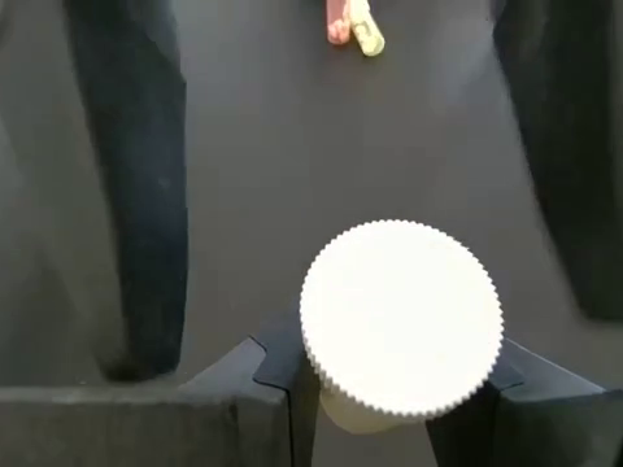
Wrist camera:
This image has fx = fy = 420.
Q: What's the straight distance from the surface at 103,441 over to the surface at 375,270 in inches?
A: 1.5 in
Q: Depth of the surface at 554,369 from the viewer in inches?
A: 2.5 in
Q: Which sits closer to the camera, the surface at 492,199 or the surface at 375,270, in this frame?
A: the surface at 375,270
